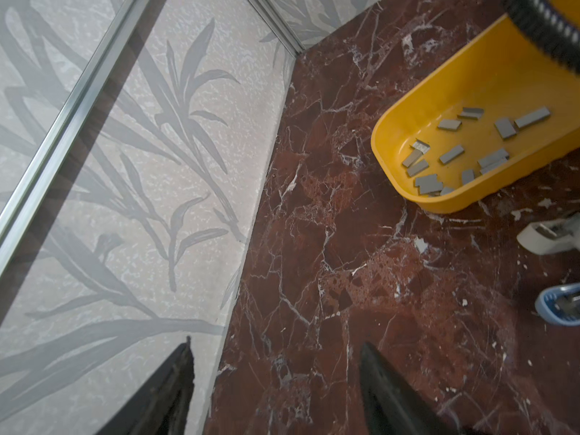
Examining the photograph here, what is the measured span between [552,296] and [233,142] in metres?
0.59

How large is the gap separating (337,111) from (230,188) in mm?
301

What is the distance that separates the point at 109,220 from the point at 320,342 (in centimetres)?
40.9

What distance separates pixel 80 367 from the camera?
1.228 ft

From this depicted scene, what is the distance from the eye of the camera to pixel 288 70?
2.531 feet

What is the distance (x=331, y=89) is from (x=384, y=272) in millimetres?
424

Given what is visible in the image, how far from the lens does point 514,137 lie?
31.0 centimetres

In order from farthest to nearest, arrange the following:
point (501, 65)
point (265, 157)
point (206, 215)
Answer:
point (265, 157) > point (206, 215) > point (501, 65)

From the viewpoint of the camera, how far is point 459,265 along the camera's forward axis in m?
0.30

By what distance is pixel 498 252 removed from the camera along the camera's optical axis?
0.935 feet

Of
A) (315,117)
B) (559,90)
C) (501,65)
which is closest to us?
(559,90)

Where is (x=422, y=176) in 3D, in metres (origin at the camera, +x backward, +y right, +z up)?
(-0.361, 0.188, 0.055)

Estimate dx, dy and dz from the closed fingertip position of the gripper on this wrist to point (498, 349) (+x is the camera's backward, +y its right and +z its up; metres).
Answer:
(-0.163, 0.214, -0.073)

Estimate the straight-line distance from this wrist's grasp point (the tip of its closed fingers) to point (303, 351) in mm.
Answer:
336

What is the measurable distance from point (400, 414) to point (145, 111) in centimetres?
57.0

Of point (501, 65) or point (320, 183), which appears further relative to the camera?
point (320, 183)

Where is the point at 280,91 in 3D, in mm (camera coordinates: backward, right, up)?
(-748, -31, 361)

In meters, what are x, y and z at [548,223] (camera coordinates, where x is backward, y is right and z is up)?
(-0.233, 0.231, -0.005)

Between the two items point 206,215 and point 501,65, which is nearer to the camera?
point 501,65

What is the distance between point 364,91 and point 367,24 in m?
0.20

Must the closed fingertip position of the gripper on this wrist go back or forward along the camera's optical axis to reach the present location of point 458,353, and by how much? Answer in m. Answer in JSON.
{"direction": "forward", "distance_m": 0.181}

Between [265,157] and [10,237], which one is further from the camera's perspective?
[265,157]

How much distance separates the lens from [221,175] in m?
0.59

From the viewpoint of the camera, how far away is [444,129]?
0.37m

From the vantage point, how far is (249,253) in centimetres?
56.8

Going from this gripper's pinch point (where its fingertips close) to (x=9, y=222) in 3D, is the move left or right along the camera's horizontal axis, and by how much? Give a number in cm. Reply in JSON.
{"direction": "left", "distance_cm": 37.5}

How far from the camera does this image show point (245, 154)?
64.4cm
